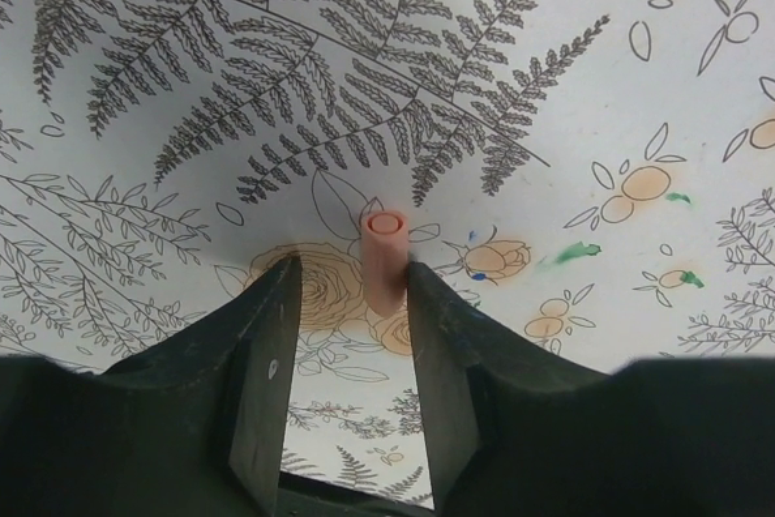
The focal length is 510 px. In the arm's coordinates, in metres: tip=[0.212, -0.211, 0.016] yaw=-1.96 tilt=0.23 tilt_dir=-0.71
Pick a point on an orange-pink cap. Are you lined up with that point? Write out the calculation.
Orange-pink cap: at (384, 252)
Going straight down, the gripper lands at: (351, 268)
Error right in the image ≈ 0.009 m
Error up in the image ≈ 0.009 m
Image right, in the arm's axes = (cos(yaw), sin(yaw)) = (cos(-1.96), sin(-1.96)) = (-0.379, -0.925)
Image up, in the arm's axes = (-sin(yaw), cos(yaw)) = (0.925, -0.379)
Move = error right * image right + error up * image up = 0.009 * (-0.379, -0.925) + 0.009 * (0.925, -0.379) = (0.005, -0.012) m
New position = tip + move = (0.212, -0.211) + (0.005, -0.012) = (0.217, -0.223) m
Length of the move = sqrt(0.005^2 + (-0.012)^2) = 0.013 m
Lined up (within 0.02 m)? 0.013 < 0.02, so yes
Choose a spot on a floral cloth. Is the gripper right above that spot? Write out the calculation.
Floral cloth: at (576, 50)
Going straight down, the gripper lands at: (351, 268)
Error right in the image ≈ 0.050 m
Error up in the image ≈ 0.066 m
Image right, in the arm's axes = (cos(yaw), sin(yaw)) = (cos(-1.96), sin(-1.96)) = (-0.379, -0.925)
Image up, in the arm's axes = (-sin(yaw), cos(yaw)) = (0.925, -0.379)
Move = error right * image right + error up * image up = 0.050 * (-0.379, -0.925) + 0.066 * (0.925, -0.379) = (0.042, -0.071) m
New position = tip + move = (0.212, -0.211) + (0.042, -0.071) = (0.254, -0.282) m
Length of the move = sqrt(0.042^2 + (-0.071)^2) = 0.082 m
Lined up (within 0.02 m)? 0.082 >= 0.02, so no
